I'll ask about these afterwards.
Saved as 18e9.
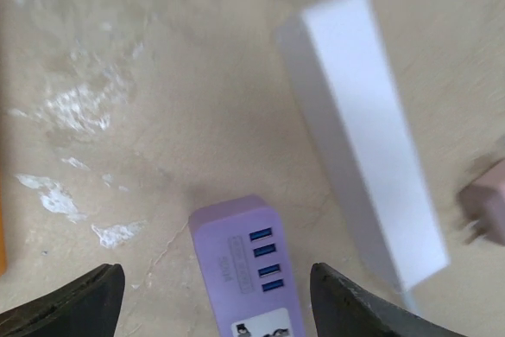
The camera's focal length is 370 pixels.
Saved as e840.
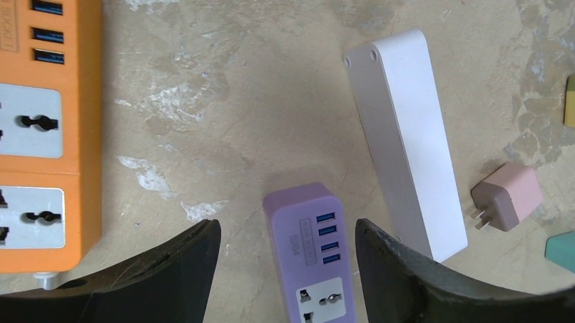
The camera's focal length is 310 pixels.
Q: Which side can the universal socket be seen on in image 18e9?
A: right
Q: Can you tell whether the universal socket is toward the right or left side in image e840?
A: left
